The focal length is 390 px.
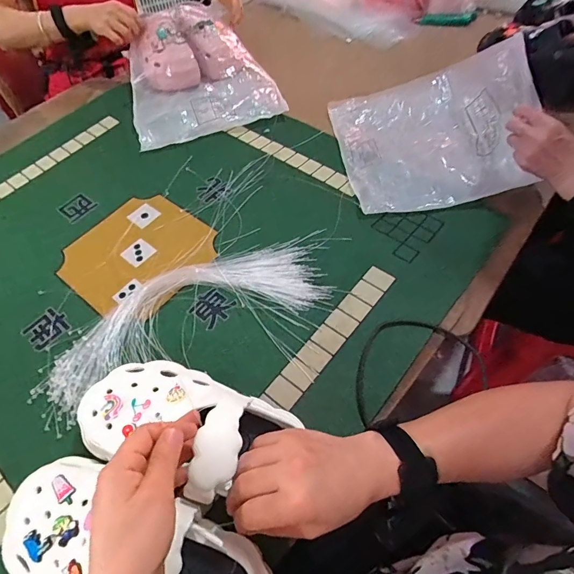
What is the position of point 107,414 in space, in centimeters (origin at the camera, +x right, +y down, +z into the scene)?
(-18.5, 13.2, 40.3)

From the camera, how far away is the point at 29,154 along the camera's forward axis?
77.8 cm

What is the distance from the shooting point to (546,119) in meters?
0.554

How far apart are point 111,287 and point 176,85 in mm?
490

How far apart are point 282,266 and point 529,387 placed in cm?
34.0

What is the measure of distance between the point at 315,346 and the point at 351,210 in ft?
0.813

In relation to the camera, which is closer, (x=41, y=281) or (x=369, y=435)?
(x=369, y=435)

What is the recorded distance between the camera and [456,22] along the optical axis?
0.959 m

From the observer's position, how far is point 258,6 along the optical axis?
3.710ft

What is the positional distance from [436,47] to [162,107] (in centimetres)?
64.1

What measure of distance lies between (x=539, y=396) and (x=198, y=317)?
0.417 metres

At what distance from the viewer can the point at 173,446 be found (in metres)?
0.306

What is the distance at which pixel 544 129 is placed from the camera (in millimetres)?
533

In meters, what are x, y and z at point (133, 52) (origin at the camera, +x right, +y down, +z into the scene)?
(-0.349, -0.531, 0.886)

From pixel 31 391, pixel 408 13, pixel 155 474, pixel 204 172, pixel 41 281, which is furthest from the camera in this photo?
pixel 408 13

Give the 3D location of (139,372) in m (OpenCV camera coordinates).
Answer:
(-0.169, 0.098, 0.448)

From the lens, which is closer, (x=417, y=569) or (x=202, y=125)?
(x=417, y=569)

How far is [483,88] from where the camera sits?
2.243ft

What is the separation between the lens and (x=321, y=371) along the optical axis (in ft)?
1.632

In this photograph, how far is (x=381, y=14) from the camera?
105.5cm

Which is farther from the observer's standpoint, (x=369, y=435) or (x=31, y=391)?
(x=31, y=391)

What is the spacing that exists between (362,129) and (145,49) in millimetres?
511

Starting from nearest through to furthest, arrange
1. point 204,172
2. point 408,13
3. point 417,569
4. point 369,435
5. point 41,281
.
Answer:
point 369,435
point 417,569
point 41,281
point 204,172
point 408,13
